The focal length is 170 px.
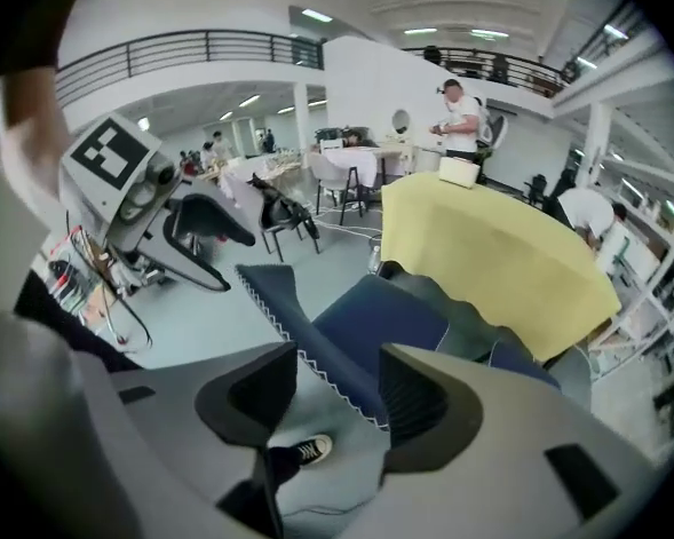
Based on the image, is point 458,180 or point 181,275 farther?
point 458,180

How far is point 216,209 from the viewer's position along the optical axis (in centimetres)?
17.0

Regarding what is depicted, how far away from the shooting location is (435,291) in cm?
124.6

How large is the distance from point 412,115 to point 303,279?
4.074 m

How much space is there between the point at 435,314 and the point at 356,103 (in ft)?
16.566

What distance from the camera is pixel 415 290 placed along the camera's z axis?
127.4cm

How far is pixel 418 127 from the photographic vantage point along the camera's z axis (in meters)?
2.805

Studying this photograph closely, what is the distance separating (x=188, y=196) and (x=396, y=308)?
64.8cm

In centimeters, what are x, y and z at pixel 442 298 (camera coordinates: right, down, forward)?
(80.2, 22.6, 119.4)

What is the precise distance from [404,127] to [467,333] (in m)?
4.262

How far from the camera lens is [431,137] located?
259.5cm

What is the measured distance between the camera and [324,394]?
31.71 inches

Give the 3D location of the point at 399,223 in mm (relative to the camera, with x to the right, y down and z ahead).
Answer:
(298, -215, 770)

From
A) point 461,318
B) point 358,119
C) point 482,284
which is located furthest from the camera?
point 358,119

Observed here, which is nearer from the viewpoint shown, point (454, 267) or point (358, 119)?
point (454, 267)

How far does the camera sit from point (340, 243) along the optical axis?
175.4 cm

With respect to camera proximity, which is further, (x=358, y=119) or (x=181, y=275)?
(x=358, y=119)

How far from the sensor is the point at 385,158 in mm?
1924

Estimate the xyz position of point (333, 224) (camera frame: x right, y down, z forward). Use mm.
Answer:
(-41, -533, 2007)

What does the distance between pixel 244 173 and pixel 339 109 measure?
3.478m

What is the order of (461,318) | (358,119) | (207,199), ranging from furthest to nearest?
(358,119) → (461,318) → (207,199)

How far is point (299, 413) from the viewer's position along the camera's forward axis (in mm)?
743

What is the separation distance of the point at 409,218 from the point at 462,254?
0.273 meters
